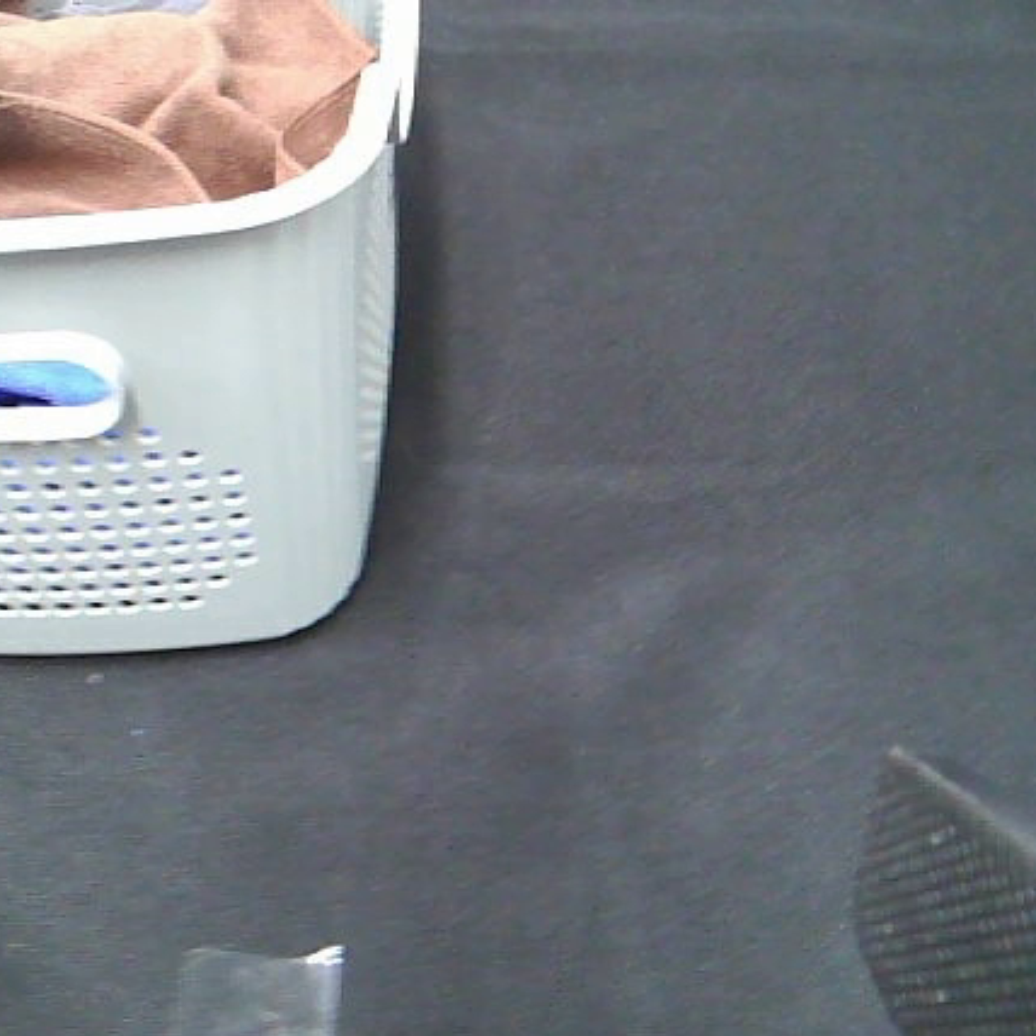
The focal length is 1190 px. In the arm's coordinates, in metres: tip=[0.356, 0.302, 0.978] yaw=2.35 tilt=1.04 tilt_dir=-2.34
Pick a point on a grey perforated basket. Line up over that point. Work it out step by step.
Grey perforated basket: pixel (272, 415)
Where the gripper would land: below the image
Error right in the image: about -0.035 m
Error up in the image: about 0.184 m
Image right, in the arm's axes = (cos(yaw), sin(yaw)) = (cos(2.35), sin(2.35)) = (-0.703, 0.711)
Image up, in the arm's axes = (-sin(yaw), cos(yaw)) = (-0.711, -0.703)
Move = error right * image right + error up * image up = -0.035 * (-0.703, 0.711) + 0.184 * (-0.711, -0.703) = (-0.106, -0.154) m
New position = tip + move = (0.356, 0.302) + (-0.106, -0.154) = (0.250, 0.148) m
Length of the move = sqrt((-0.106)^2 + (-0.154)^2) = 0.187 m
Already lined up (within 0.02 m)? 0.187 >= 0.02, so no
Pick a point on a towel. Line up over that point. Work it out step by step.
Towel: pixel (78, 112)
Where the gripper would land: below the image
Error right in the image: about -0.113 m
Error up in the image: about 0.337 m
Image right, in the arm's axes = (cos(yaw), sin(yaw)) = (cos(2.35), sin(2.35)) = (-0.703, 0.711)
Image up, in the arm's axes = (-sin(yaw), cos(yaw)) = (-0.711, -0.703)
Move = error right * image right + error up * image up = -0.113 * (-0.703, 0.711) + 0.337 * (-0.711, -0.703) = (-0.160, -0.317) m
New position = tip + move = (0.356, 0.302) + (-0.160, -0.317) = (0.196, -0.015) m
Length of the move = sqrt((-0.160)^2 + (-0.317)^2) = 0.355 m
Already lined up (within 0.02 m)? 0.355 >= 0.02, so no
